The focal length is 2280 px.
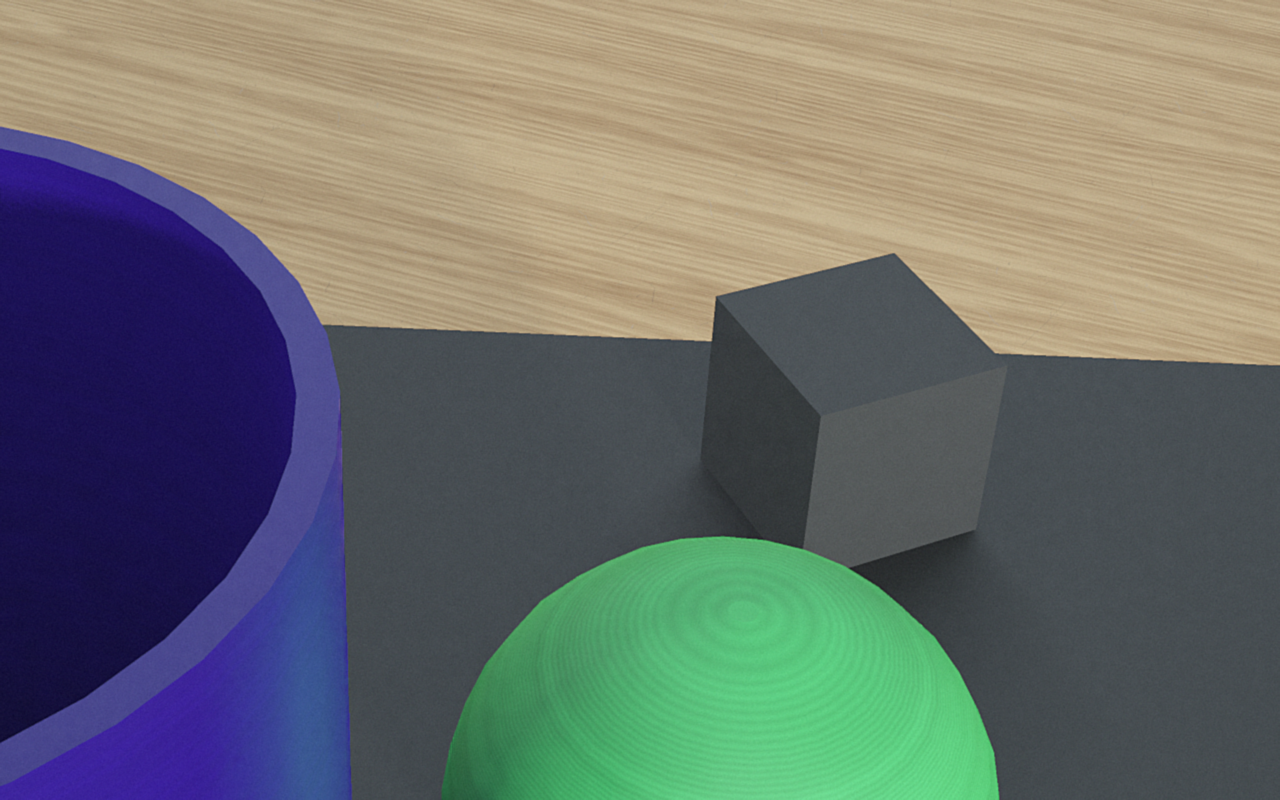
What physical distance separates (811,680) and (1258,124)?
0.953 m

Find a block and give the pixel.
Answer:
(850, 411)

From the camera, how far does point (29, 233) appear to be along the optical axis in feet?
0.610

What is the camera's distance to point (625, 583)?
222mm

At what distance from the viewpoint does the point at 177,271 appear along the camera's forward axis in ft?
0.588

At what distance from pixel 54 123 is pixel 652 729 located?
0.892 m

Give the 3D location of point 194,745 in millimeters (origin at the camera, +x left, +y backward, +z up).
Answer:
(27, -140, -21)

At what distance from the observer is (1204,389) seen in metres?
0.344

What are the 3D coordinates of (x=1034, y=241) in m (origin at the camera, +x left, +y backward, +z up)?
(-0.175, -1.012, 0.070)

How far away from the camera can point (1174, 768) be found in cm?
28.1

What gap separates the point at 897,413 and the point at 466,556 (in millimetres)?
60

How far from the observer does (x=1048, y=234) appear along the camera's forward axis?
1.017 meters

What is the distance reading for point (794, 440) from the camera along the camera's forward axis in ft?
0.968

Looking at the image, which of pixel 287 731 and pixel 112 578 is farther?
pixel 112 578

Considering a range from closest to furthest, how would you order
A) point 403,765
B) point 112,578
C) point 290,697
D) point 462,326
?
point 290,697 < point 112,578 < point 403,765 < point 462,326

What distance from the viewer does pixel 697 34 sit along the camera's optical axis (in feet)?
3.758

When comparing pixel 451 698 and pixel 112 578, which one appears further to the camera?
pixel 451 698

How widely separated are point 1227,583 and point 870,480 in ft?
0.172
